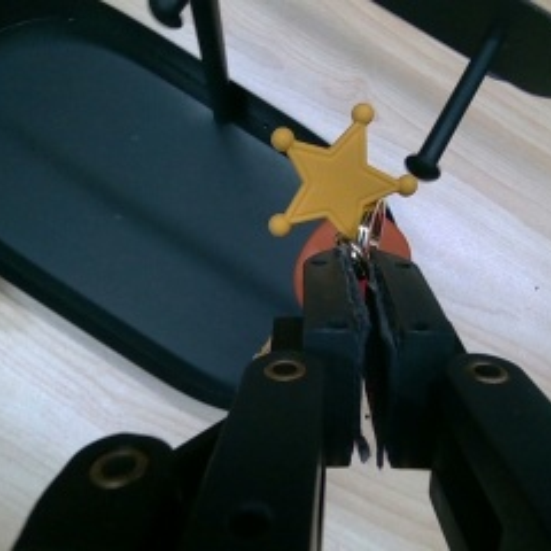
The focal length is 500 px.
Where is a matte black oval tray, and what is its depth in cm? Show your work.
Location: (67, 166)
Edge pixels: (30, 291), (184, 54)
Size in the image = √((184 - 30)² + (291 - 54)²) = 283 px
True size ≈ 16.1 cm
Distance from the camera = focal length · true size / size in the image = 500 · 16.1 / 283 = 28.4 cm
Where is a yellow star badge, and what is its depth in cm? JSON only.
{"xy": [343, 187], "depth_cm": 12.6}
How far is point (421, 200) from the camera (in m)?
0.304
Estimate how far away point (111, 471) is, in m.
0.059
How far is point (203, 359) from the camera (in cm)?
28.3
